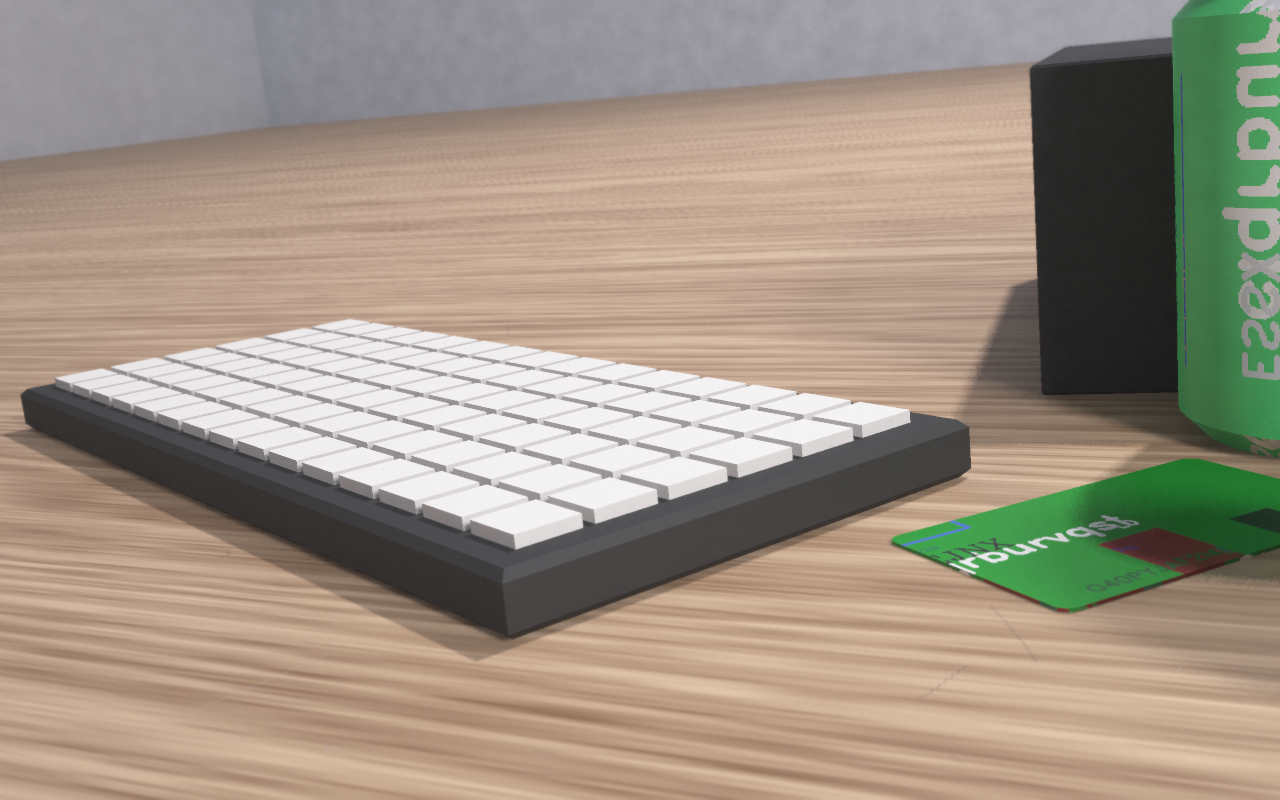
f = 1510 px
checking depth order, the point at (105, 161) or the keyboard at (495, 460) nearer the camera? keyboard at (495, 460)
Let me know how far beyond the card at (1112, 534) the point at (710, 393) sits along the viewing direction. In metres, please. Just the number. 0.086
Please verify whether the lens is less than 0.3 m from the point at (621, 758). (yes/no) Yes.
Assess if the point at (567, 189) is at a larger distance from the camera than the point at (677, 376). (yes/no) Yes.
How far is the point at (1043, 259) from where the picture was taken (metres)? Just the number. 0.413
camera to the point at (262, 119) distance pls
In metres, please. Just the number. 4.846
